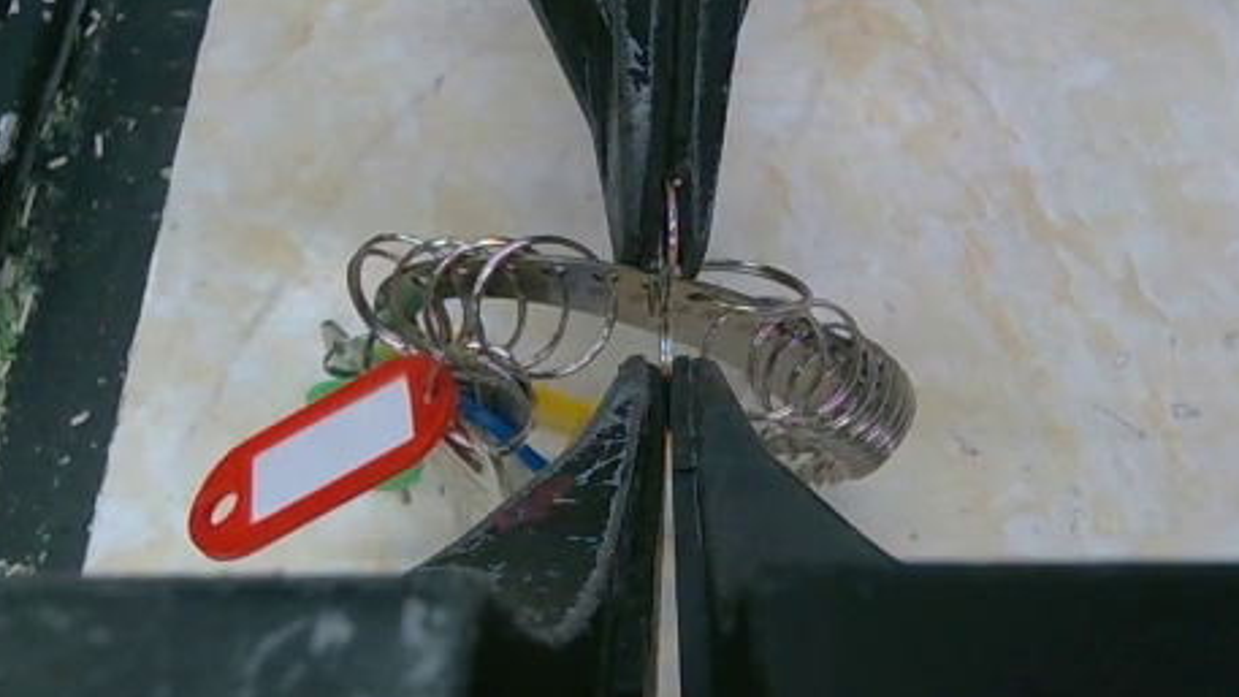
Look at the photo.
**How long is the red-tagged key @ (383,421) from one end to the other in centimetres? A rough figure will do.**
5 cm

